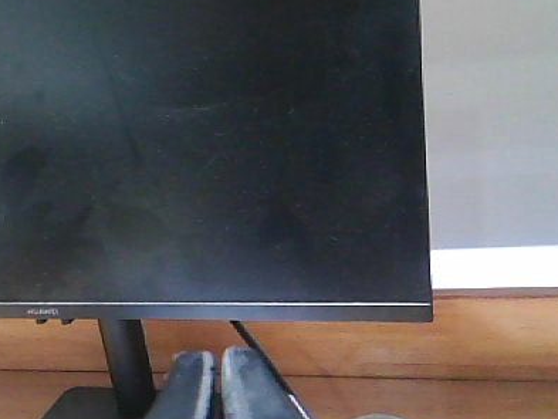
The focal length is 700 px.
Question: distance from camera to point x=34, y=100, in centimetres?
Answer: 45.3

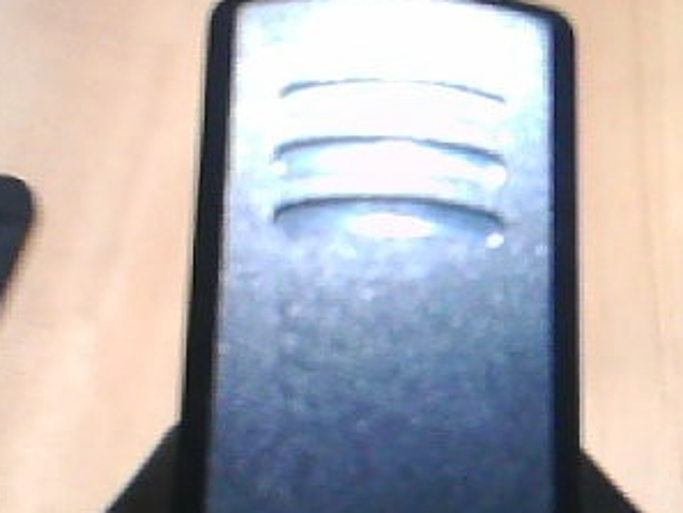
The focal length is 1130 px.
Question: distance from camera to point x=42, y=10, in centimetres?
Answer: 40.7

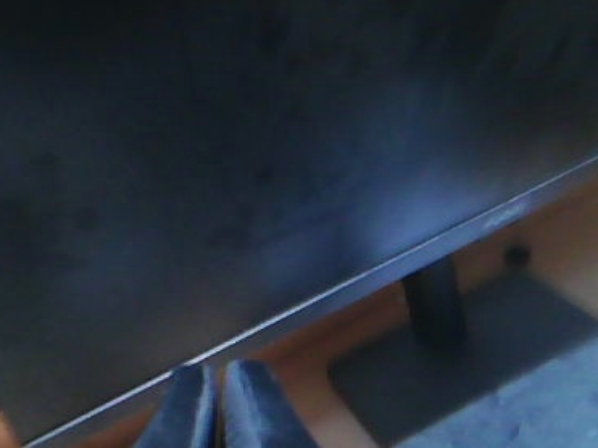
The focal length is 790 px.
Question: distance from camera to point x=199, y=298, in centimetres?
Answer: 38.7

